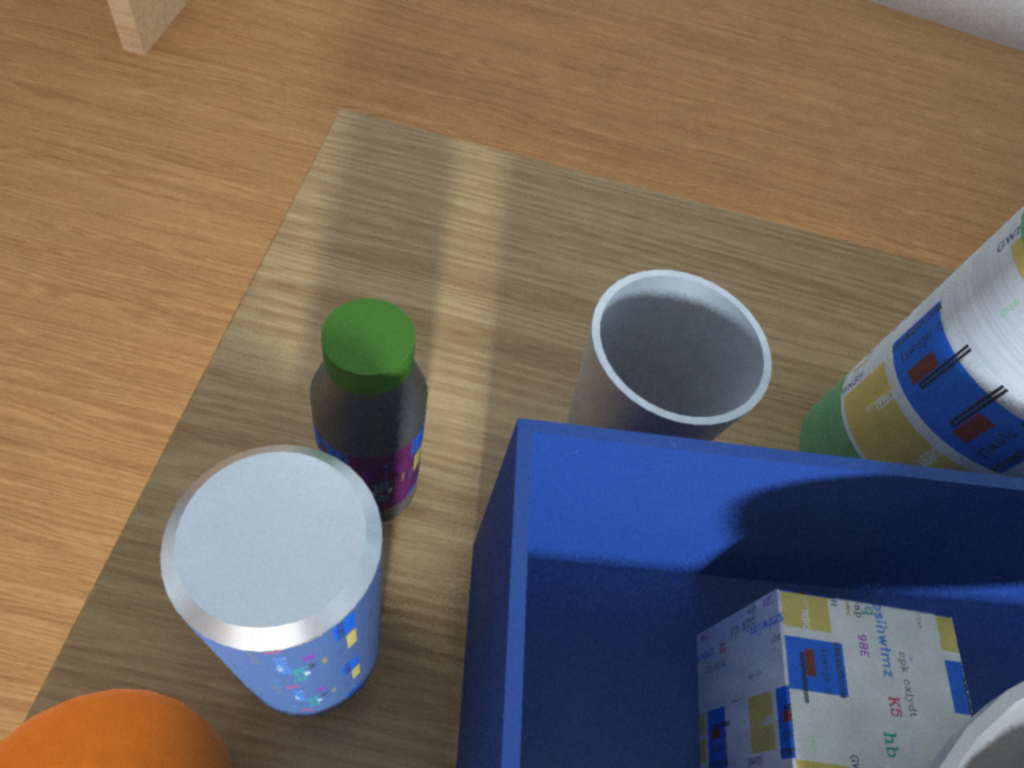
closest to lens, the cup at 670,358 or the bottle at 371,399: The bottle
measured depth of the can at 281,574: 6.8 in
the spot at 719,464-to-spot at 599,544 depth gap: 2.7 in
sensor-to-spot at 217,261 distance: 52.4 in
